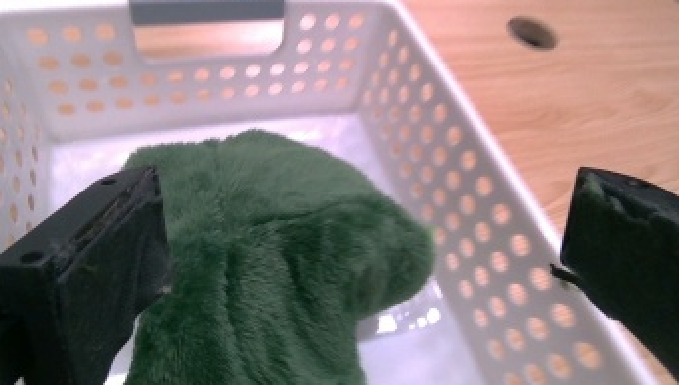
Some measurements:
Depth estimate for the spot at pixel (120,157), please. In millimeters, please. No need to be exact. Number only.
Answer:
243
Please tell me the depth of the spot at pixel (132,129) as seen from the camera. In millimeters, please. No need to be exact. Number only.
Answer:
251
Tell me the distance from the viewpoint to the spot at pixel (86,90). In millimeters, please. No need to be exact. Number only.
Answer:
222
